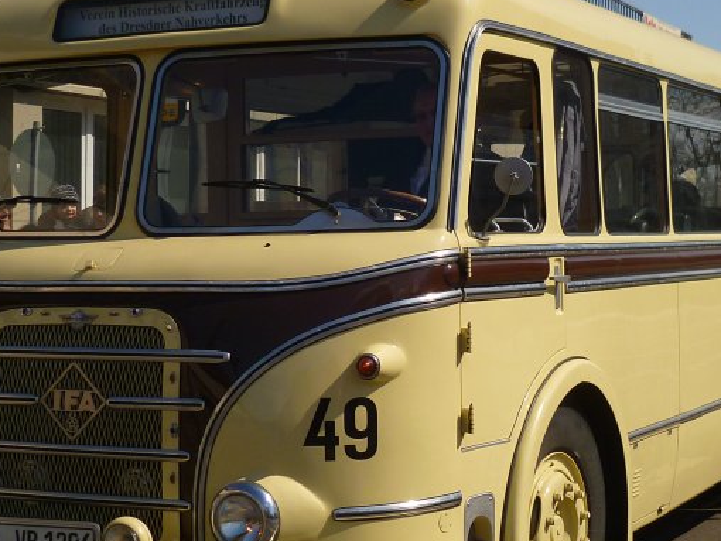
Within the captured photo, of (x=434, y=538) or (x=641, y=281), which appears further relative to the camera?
(x=641, y=281)

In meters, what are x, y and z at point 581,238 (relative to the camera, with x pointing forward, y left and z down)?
(6.30, -0.92, -0.14)

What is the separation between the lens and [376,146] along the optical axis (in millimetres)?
5561

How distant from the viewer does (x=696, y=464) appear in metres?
7.69

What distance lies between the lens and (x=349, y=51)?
5.58 metres

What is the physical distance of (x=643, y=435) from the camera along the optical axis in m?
6.82

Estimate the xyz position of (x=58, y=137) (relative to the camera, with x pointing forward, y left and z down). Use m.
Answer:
(6.17, 1.20, -0.53)

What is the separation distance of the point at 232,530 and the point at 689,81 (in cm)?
401

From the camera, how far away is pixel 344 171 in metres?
5.58

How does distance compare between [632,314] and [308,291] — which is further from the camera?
[632,314]

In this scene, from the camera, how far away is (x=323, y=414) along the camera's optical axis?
5.00m

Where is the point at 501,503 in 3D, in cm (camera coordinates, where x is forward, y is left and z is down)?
(549, -51, 84)

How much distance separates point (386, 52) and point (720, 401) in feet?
11.3

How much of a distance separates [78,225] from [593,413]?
7.42 feet

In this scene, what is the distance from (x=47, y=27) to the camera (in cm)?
610

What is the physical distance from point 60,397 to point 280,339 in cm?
85

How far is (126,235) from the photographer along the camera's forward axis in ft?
18.4

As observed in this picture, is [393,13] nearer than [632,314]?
Yes

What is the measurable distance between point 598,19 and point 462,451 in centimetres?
244

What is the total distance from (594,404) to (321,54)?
6.29 feet

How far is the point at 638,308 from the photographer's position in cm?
682
